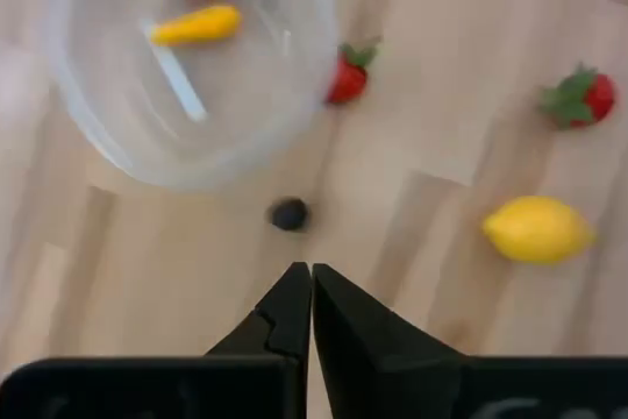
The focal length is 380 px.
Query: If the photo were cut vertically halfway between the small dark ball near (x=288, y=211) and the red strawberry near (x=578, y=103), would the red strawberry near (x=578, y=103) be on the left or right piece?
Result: Right.
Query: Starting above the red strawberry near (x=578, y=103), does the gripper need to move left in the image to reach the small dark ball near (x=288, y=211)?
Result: Yes.
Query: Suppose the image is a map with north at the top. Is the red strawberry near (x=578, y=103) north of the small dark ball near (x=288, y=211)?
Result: Yes.
